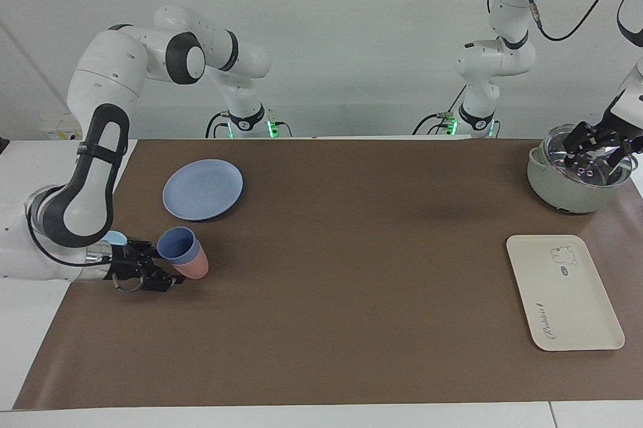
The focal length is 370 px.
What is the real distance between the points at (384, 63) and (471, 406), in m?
1.444
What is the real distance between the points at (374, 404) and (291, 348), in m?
0.221
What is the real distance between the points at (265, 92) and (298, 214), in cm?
100.5
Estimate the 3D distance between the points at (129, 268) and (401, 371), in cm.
62.4
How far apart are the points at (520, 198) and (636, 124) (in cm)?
56.8
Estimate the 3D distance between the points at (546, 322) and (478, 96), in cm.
72.7
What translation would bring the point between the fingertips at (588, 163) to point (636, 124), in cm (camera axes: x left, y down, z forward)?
4.4, -3.4, -19.0
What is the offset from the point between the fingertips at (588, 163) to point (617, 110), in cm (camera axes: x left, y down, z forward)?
6.7, -5.7, -18.4
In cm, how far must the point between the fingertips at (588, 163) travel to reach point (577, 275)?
36.3
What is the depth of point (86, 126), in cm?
64.8
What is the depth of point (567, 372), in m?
0.826
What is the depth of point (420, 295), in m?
0.928
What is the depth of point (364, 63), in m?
1.706
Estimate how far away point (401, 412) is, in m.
0.776
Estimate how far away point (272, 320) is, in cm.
88.5
